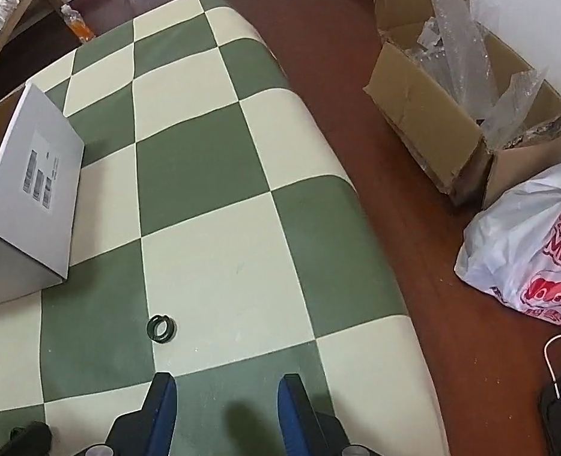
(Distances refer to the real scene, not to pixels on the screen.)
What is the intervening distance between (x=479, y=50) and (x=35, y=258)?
2.661ft

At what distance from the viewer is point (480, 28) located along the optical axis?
2.016ft

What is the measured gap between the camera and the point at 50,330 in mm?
179

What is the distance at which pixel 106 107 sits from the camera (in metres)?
0.273

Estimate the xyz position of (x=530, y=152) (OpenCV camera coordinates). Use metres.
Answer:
(0.394, -0.134, 0.479)

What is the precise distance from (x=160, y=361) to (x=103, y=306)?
0.049m

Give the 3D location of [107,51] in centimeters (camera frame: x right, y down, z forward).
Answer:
(-17.2, -19.5, 33.0)

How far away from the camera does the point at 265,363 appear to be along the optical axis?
0.152 m

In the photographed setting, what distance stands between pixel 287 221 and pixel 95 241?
116mm

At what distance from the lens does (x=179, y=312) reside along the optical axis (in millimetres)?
171

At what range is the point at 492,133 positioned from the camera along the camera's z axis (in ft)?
1.979

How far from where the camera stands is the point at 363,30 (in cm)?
101.9

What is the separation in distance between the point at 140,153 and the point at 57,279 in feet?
0.323

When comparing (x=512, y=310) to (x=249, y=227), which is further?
(x=512, y=310)

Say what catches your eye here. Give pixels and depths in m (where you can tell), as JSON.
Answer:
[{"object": "white plastic bag", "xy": [548, 248]}, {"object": "open carton", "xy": [439, 134], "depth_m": 0.575}]

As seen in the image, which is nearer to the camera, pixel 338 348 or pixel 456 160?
pixel 338 348

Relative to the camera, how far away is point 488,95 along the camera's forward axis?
25.48 inches

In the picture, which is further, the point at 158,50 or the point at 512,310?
the point at 512,310
